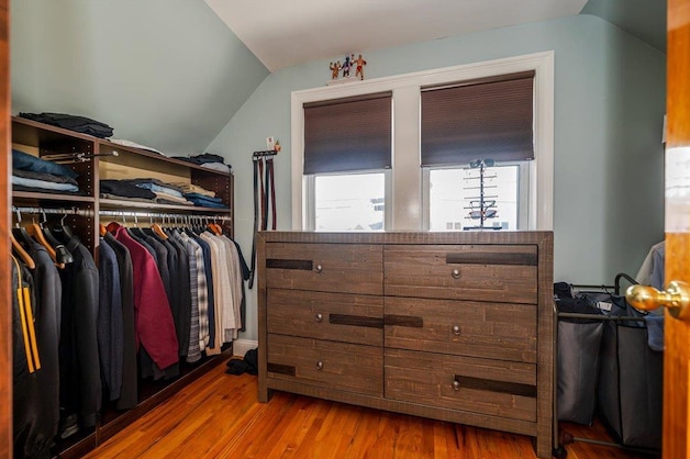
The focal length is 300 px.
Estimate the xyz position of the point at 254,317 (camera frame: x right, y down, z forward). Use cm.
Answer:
(-75, 73, 248)

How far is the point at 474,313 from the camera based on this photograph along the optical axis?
1.42m

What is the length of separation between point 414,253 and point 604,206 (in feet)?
4.18

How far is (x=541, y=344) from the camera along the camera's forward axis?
4.38 ft

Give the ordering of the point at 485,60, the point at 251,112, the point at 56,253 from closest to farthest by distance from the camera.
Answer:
the point at 56,253 → the point at 485,60 → the point at 251,112

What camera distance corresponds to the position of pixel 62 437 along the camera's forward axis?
4.40 feet

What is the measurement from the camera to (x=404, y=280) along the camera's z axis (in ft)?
4.96

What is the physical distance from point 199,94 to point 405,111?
146cm

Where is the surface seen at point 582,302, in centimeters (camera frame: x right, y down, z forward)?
(127, 39, 161)

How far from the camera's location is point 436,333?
147 cm

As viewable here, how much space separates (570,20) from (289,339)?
254cm

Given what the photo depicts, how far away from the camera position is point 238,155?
253 cm

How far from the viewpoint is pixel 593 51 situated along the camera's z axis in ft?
5.94

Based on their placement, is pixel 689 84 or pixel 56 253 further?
pixel 56 253

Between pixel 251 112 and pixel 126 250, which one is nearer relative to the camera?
pixel 126 250

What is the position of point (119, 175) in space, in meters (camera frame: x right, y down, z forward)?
(-1.50, -0.36, 1.99)

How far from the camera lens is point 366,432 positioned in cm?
154

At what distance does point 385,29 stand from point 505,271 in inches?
66.1

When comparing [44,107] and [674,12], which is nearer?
[674,12]

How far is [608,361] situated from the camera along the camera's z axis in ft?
4.87

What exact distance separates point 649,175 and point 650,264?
61 cm

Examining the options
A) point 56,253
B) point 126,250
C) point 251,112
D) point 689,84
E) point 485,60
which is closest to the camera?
point 689,84

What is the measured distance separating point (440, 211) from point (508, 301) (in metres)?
0.91
